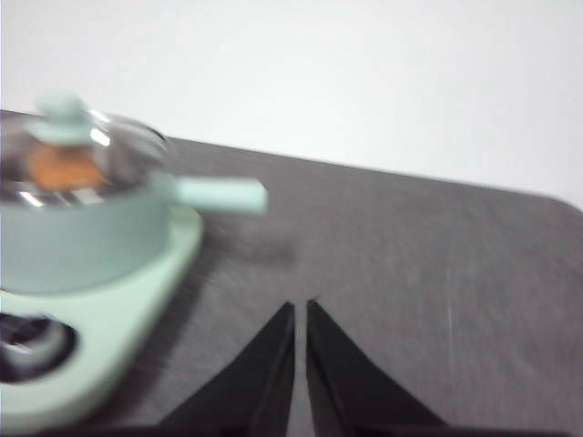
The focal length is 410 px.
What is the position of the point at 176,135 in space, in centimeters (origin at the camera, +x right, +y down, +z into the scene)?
(-22.8, -15.2, 76.4)

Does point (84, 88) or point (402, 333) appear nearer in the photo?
point (402, 333)

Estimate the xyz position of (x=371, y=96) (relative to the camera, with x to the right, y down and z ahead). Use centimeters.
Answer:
(12.2, -20.4, 69.2)

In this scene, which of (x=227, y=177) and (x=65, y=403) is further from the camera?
(x=227, y=177)

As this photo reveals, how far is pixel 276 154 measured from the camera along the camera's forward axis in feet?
2.461

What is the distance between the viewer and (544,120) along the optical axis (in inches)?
26.58

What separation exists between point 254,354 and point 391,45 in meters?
0.654

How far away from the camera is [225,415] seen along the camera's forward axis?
69mm

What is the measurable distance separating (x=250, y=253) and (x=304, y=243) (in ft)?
0.238

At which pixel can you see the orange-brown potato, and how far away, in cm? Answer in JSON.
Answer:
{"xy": [63, 167], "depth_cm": 32.2}

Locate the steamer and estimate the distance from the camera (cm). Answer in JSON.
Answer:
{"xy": [83, 228], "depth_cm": 29.0}

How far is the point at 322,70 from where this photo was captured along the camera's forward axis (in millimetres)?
681

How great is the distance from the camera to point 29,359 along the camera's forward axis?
248 millimetres

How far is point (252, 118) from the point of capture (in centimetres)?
73.4

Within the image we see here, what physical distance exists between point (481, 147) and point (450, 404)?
0.500m

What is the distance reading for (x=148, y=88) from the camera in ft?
2.389

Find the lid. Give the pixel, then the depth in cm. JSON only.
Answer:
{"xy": [77, 150], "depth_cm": 34.2}

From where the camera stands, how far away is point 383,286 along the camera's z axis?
0.459 metres

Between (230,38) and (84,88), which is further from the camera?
(84,88)

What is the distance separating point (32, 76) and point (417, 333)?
0.778m
